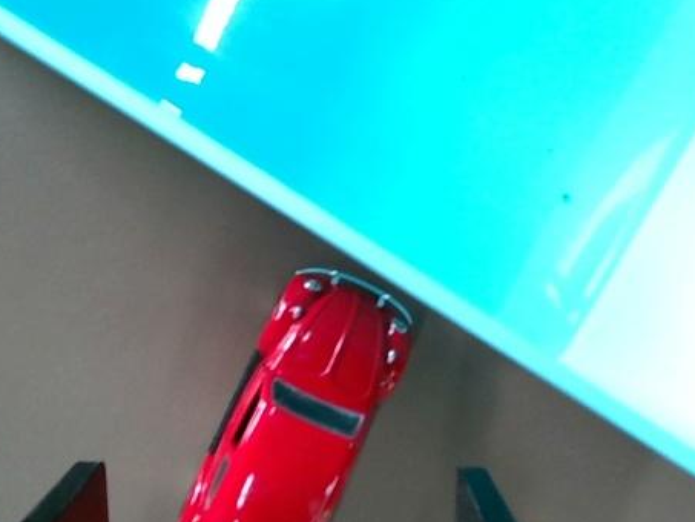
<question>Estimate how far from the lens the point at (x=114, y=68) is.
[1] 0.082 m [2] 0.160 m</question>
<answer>2</answer>
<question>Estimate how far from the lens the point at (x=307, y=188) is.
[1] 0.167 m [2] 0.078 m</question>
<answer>1</answer>
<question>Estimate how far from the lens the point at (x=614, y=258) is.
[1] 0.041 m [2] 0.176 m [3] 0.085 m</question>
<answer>2</answer>
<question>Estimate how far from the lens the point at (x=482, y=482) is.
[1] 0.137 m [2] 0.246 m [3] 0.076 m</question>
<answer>1</answer>
